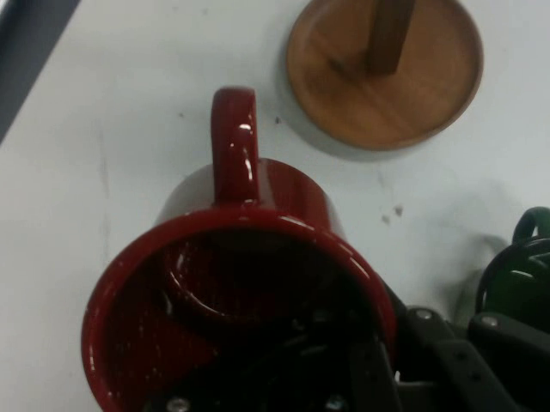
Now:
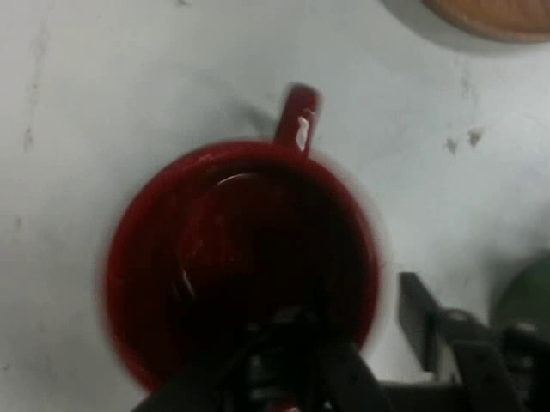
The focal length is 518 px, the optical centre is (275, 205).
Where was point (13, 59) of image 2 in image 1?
[93, 244]
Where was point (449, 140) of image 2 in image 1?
[383, 216]
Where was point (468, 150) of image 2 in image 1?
[397, 219]
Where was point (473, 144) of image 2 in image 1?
[399, 215]
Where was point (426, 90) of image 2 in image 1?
[358, 190]
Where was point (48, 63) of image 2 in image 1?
[116, 240]
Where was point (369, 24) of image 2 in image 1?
[310, 162]
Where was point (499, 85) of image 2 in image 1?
[403, 175]
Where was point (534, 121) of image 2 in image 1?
[433, 190]
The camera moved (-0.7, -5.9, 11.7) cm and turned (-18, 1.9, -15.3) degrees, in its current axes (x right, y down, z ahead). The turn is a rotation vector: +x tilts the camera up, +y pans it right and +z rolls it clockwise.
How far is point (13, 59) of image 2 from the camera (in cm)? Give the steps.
In image 1: (93, 244)
Lens distortion: small
Corrected for the turn = (93, 244) rotated by (18, -1.9, 15.3) degrees = (84, 25)
Shift in x = 84 - 13 = 71 px
Pixels from centre = 84 - 275 = -191 px
Depth = (focal length * move right - pixels from centre * move ahead) / shift = (518 * (-0.7) - (-191) * 11.7) / 71 = (-362.6 - (-2234.7)) / 71 = 1872.1 / 71 = 26.4 cm
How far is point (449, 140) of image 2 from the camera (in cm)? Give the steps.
In image 1: (383, 216)
Lens distortion: small
Corrected for the turn = (383, 216) rotated by (18, -1.9, 15.3) degrees = (384, 79)
Shift in x = 384 - 449 = -65 px
Pixels from centre = 384 - 275 = 109 px
Depth = (focal length * move right - pixels from centre * move ahead) / shift = (518 * (-0.7) - 109 * 11.7) / (-65) = (-362.6 - 1275.3) / (-65) = -1637.9 / (-65) = 25.2 cm
